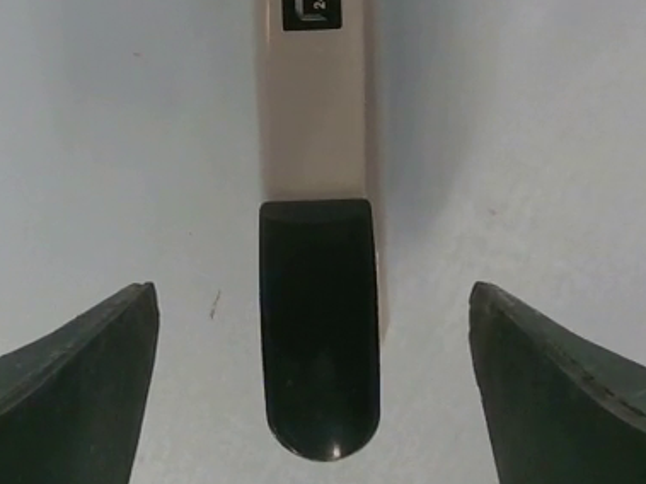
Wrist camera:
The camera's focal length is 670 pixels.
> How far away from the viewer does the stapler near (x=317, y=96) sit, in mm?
151 millimetres.
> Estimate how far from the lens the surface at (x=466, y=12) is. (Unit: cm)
18 centimetres.
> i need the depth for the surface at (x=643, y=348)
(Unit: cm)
21 centimetres.
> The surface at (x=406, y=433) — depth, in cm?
23 centimetres.
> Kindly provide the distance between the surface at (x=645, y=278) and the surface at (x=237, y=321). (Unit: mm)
129 millimetres.
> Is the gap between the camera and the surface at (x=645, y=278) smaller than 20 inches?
Yes.
